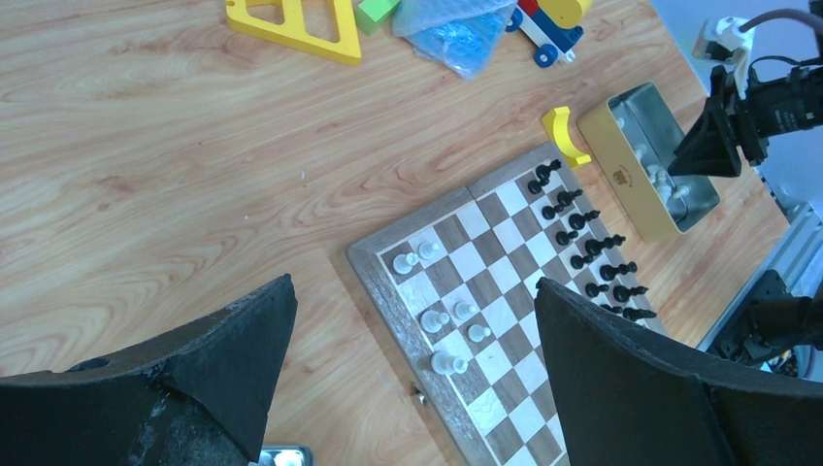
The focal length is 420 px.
Q: Advance the TCP 30 centimetres along its approach direction: would it remain short of the board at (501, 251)?
A: No
Q: Which one is less far from the gripper tips: the yellow arch block at (286, 33) or the yellow curved block at (555, 118)?
A: The yellow arch block
Q: Work out how far left or right the board is from the claw.
A: Right 8.3 centimetres
